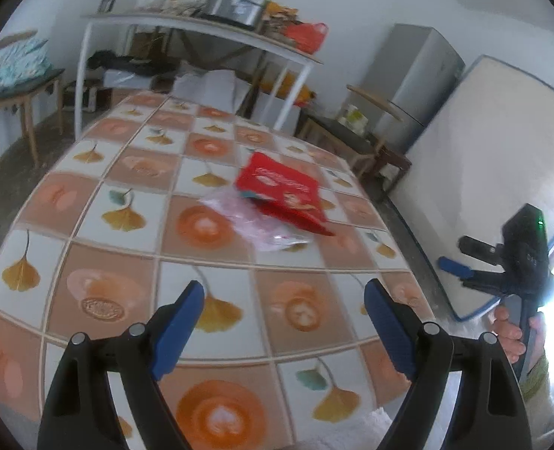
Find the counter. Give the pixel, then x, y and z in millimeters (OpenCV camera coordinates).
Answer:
(96,209), at (-197, -16, 195)

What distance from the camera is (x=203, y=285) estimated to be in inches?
7.82

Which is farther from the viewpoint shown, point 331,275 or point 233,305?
point 331,275

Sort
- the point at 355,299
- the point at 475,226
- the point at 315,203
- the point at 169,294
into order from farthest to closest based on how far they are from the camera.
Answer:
the point at 475,226 → the point at 315,203 → the point at 355,299 → the point at 169,294

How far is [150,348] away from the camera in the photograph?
6.3 centimetres

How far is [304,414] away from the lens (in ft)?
0.46

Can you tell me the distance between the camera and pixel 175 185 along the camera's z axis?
0.28m

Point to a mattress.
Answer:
[501, 164]

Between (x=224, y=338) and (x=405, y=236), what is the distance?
171.8cm

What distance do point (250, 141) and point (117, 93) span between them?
40.32 inches

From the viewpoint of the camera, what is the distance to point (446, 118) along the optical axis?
1438mm

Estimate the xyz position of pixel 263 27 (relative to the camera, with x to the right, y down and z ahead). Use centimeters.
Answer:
(-7.7, -94.9, 80.4)

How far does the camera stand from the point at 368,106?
184.7cm

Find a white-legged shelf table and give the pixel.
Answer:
(194,26)

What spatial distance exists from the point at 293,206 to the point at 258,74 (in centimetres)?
155.0

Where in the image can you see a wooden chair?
[23, 94]

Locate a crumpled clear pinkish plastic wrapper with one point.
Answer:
(254, 224)

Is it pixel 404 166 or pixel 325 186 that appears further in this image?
pixel 404 166

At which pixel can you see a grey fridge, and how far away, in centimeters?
(415, 82), 143.4 centimeters

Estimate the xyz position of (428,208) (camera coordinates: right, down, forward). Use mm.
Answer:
(1168, -130, 1500)

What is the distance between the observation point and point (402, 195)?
1.77 m

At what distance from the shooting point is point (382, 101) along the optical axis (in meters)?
1.24

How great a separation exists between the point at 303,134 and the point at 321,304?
4.117 feet
